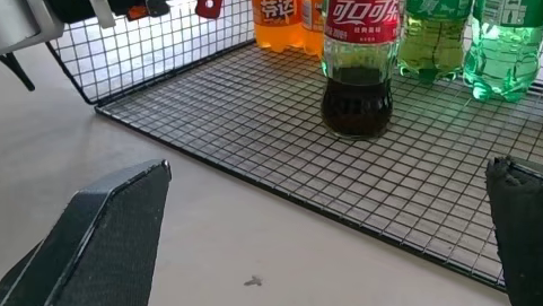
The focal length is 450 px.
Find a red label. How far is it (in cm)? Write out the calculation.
Pixel: (359, 19)
Endpoints: (326, 18), (397, 17)
Apparent size = √((397 - 326)² + (18 - 17)²) = 71 px
True size ≈ 4.8 cm
Distance = focal length · true size / apparent size = 450 · 4.8 / 71 = 30.4 cm
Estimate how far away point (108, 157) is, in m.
0.331
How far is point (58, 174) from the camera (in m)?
0.314
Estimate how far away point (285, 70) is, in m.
0.457
